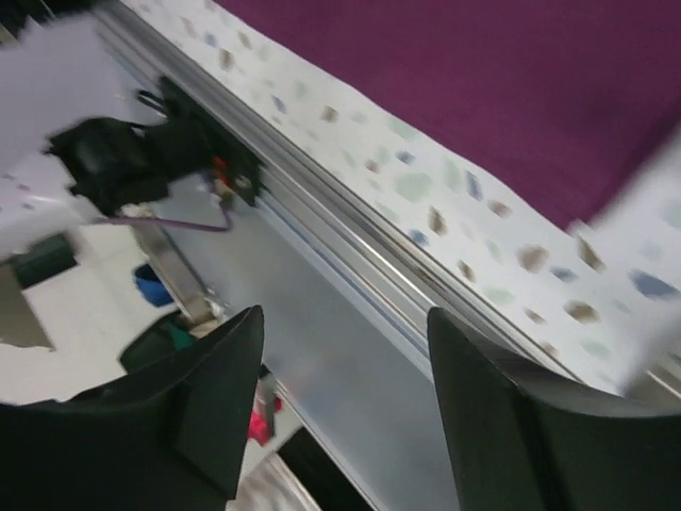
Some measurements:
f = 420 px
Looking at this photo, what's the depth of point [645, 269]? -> about 19.4cm
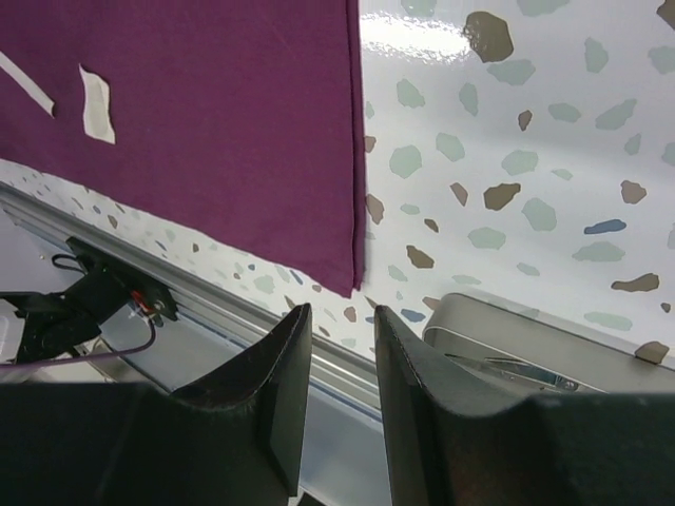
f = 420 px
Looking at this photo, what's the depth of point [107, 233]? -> about 51.6cm
